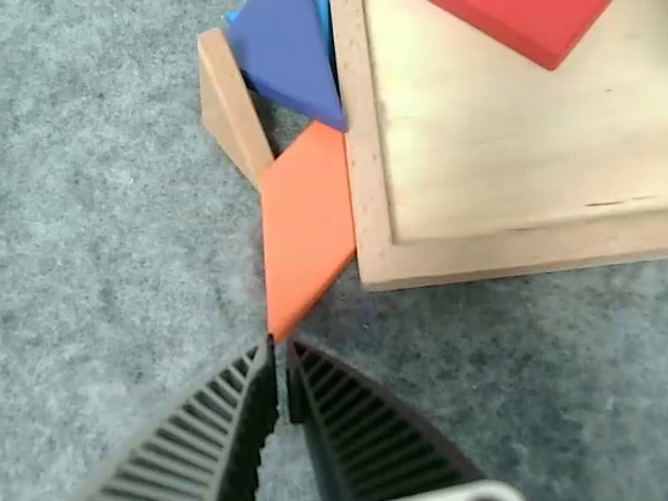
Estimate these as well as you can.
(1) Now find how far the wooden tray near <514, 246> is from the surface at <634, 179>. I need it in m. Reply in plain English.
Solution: Looks like 0.034 meters.
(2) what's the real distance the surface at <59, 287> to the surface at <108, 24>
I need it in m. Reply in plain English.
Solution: Around 0.085 meters.
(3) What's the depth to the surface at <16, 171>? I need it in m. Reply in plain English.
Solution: Around 0.162 meters.
